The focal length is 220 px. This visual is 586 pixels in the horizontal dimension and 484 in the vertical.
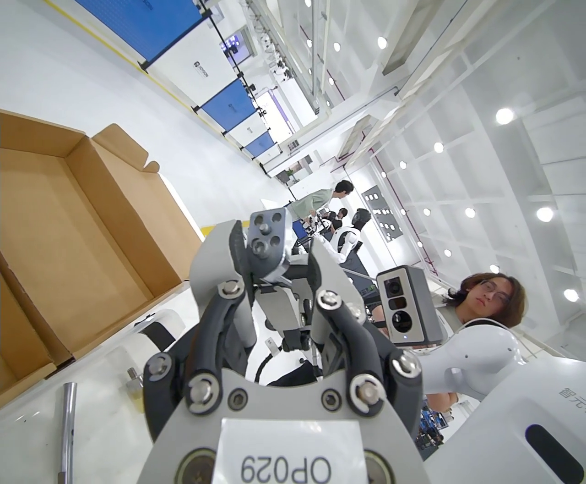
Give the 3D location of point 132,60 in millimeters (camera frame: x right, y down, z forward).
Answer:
(-1890, -2307, 2514)

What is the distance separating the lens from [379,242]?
266.76 inches

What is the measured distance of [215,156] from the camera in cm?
364.7

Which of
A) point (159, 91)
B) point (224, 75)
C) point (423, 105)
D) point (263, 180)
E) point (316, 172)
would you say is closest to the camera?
point (159, 91)

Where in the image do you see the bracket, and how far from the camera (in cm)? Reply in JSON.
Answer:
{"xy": [267, 231], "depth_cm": 13.1}

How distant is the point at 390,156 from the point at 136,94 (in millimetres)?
6323

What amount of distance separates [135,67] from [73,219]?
3434mm

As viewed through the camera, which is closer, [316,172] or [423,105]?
[423,105]

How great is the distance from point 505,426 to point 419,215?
23.838 ft

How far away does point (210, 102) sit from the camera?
3.898m

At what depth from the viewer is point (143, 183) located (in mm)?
514

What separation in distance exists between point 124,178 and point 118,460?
1.476 ft

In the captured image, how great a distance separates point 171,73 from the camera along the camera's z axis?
3048mm

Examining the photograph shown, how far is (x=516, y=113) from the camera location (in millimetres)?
2884

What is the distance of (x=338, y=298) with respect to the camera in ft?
0.280

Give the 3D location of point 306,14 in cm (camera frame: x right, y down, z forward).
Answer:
(53.4, -563.7, 495.0)

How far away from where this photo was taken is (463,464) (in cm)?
23.6

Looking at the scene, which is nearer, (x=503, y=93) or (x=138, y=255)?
(x=138, y=255)
